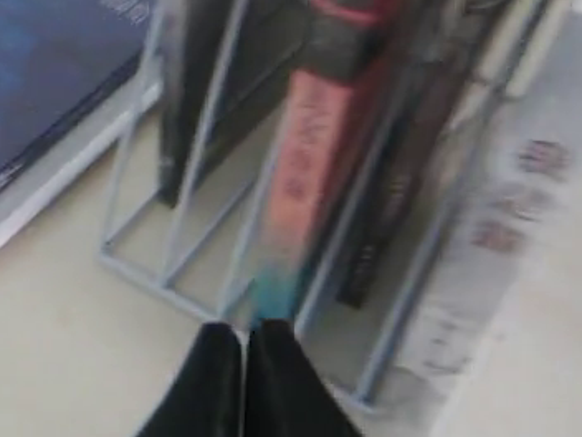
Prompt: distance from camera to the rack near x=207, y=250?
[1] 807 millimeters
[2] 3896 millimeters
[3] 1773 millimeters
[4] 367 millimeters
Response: [4]

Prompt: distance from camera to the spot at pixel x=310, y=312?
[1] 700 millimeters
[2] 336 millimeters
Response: [2]

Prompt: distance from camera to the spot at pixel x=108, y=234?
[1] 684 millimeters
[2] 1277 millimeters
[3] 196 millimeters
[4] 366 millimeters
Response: [4]

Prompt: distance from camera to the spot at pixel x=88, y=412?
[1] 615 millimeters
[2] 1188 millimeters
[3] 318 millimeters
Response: [3]

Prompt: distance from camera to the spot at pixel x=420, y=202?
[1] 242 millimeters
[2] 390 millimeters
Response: [2]

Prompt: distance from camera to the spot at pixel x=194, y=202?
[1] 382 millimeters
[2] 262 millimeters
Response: [1]

